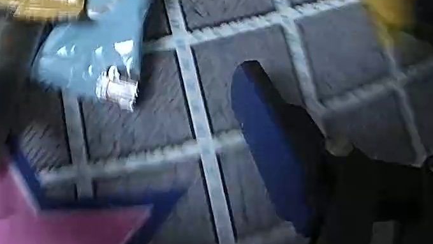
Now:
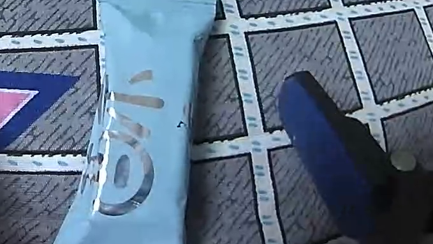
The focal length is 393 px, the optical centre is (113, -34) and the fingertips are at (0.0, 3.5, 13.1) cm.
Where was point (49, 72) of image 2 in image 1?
[159, 189]
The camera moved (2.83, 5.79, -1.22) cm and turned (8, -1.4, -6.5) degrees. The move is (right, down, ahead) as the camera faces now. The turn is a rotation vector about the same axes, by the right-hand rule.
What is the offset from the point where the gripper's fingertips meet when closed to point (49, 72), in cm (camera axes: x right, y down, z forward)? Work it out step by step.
In image 1: (159, 189)
Lens distortion: too large to triangulate
Depth by eye ~ 11.6 cm
Right of the camera = (x - centre x) * depth / focal length = (49 - 113) * 11.6 / 393 = -1.9 cm
Down from the camera = (y - centre y) * depth / focal length = (72 - (-34)) * 11.6 / 393 = 3.1 cm
Offset = (right, down, depth) - fingertips = (-1.9, 3.1, 11.6) - (0.0, 3.5, 13.1) = (-1.9, -0.4, -1.5) cm
Is that point where the fingertips would close? yes
